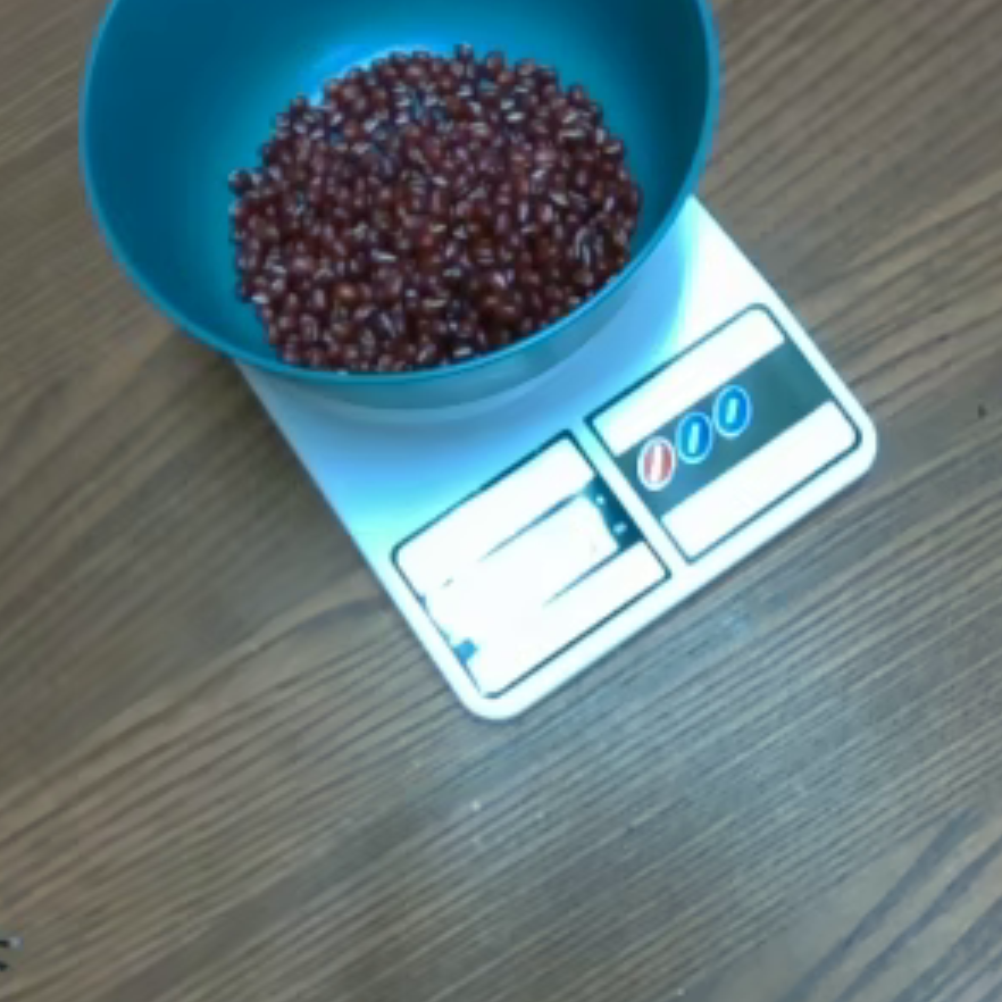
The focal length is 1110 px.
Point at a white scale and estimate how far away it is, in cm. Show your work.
Pixel: (550, 509)
Edges: (362, 555), (768, 284)
Apparent size = √((768 - 362)² + (555 - 284)²) = 488 px
Actual size ≈ 15.4 cm
Depth = focal length · actual size / apparent size = 1110 · 15.4 / 488 = 35.0 cm
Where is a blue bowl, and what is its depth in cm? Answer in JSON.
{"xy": [247, 15], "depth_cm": 33.3}
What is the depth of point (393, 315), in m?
0.33
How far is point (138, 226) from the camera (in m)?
0.30
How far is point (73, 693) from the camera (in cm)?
36.4
